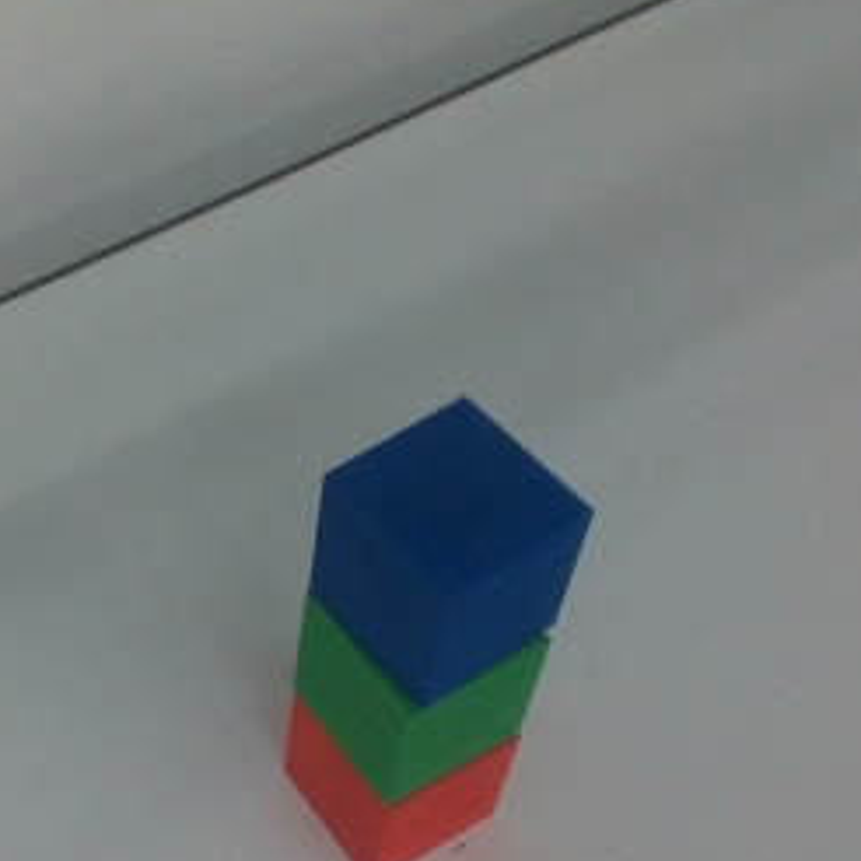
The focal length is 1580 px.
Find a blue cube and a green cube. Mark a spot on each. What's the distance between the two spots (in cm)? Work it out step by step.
Blue cube: at (456, 523), depth ≈ 39.0 cm
Green cube: at (407, 743), depth ≈ 42.8 cm
Offset in the image plane ≈ 5.9 cm
Depth offset = 42.8 − 39.0 = 3.8 cm
Distance = √(offset in the image plane² + depth offset²) = √(5.9² + 3.8²) = 7.0 cm
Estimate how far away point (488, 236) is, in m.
0.70
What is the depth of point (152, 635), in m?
0.56
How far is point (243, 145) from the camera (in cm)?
77.2
